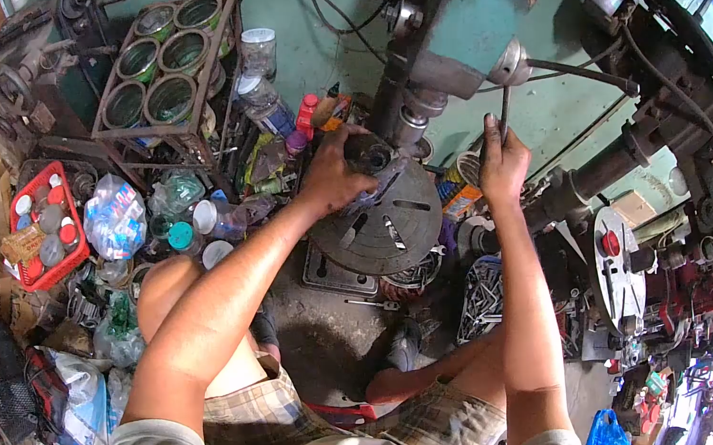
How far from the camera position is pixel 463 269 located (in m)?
0.953

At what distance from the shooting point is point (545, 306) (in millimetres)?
325

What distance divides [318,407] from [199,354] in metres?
0.634

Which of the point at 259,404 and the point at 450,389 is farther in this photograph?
the point at 450,389

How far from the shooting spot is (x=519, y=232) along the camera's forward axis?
0.356 meters

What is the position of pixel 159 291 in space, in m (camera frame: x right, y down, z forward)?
(-0.231, 0.079, 0.280)

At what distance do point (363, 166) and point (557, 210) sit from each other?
56.2 cm

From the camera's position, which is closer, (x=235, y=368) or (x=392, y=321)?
(x=235, y=368)

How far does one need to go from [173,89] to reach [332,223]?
0.503 m

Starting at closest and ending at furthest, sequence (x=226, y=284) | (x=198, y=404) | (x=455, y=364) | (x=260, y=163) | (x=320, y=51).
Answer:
(x=198, y=404), (x=226, y=284), (x=455, y=364), (x=320, y=51), (x=260, y=163)

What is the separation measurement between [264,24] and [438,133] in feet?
2.217

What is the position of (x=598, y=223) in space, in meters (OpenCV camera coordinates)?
(0.588, -0.011, 0.525)

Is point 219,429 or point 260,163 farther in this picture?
point 260,163

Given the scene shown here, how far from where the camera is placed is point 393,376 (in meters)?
0.691

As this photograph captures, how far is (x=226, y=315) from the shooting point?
266mm

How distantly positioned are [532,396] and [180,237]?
76.6 centimetres

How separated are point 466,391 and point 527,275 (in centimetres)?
24.4

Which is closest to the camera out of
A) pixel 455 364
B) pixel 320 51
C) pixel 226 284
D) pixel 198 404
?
pixel 198 404

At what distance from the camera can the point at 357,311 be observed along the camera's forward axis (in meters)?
0.858

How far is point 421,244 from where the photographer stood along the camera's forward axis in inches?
21.37

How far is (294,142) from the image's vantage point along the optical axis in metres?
0.882

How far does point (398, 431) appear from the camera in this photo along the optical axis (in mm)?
422

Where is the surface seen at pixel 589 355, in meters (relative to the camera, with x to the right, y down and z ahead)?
(1.040, 0.549, 0.873)
